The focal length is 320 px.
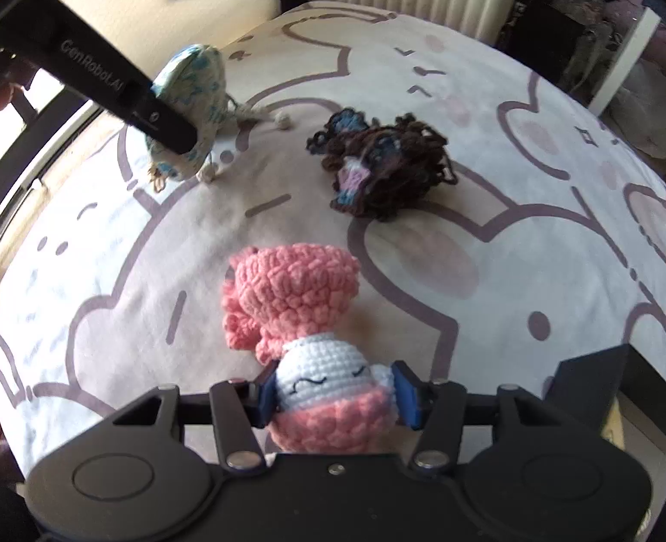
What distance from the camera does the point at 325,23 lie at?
0.355m

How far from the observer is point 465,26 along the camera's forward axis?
0.342m

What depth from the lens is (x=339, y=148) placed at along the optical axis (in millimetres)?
191

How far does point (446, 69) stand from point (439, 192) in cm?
19.6

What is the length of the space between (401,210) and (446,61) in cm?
24.3

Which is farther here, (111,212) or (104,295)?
(111,212)

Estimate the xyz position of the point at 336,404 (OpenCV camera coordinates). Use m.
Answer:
(0.001, 0.047, 0.106)

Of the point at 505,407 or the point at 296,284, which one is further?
the point at 296,284

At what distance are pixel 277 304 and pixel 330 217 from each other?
0.106m

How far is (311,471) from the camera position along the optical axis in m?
0.052

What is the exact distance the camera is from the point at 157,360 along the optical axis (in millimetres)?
183

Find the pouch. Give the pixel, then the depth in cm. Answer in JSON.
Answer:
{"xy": [191, 115], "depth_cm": 15.1}

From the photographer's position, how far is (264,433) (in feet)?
0.528

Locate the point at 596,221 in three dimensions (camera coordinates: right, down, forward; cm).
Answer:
(24.8, -5.1, 22.5)

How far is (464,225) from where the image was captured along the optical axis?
21.7 cm

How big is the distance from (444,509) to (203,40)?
52.0cm

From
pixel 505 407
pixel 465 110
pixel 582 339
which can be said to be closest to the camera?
pixel 505 407

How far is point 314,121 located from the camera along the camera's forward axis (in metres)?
0.261
